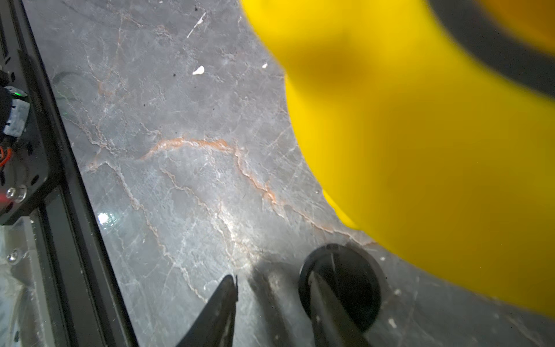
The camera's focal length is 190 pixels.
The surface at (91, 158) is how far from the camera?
17.2 cm
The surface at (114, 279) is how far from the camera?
14.0 cm
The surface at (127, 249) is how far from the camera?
14.1 cm
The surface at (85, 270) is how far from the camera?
14.8 cm
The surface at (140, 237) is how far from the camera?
14.0 cm
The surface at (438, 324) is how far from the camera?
8.5 cm
